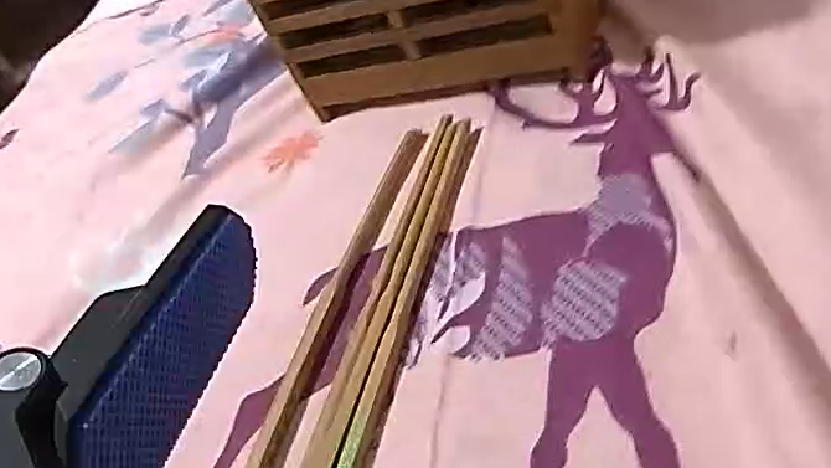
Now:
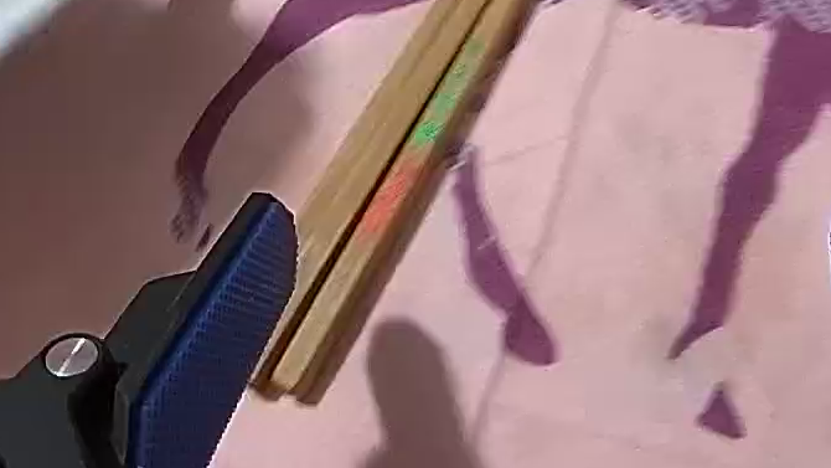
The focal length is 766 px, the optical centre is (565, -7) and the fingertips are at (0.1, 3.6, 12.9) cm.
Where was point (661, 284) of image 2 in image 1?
out of view
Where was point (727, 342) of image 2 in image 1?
out of view
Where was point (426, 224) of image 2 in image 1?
out of view
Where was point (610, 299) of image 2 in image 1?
out of view
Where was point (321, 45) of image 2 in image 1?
[271, 425]
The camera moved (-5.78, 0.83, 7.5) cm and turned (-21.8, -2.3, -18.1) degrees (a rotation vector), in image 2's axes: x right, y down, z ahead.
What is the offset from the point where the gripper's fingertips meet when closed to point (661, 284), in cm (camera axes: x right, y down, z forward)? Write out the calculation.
In image 1: out of view, so can't triangulate
Estimated depth: about 12.6 cm
Right of the camera: about 1.7 cm
Down from the camera: about 5.1 cm
From the fingertips = (right, down, depth) - fingertips = (1.7, 5.1, 12.6) - (0.1, 3.6, 12.9) = (1.6, 1.5, -0.3) cm
Between the fingers? maybe
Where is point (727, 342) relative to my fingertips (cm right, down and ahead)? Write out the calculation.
In image 1: out of view, so can't triangulate
Estimated depth: about 11.8 cm
Right of the camera: about 2.7 cm
Down from the camera: about 5.9 cm
From the fingertips = (right, down, depth) - fingertips = (2.7, 5.9, 11.8) - (0.1, 3.6, 12.9) = (2.6, 2.3, -1.1) cm
Between the fingers? no
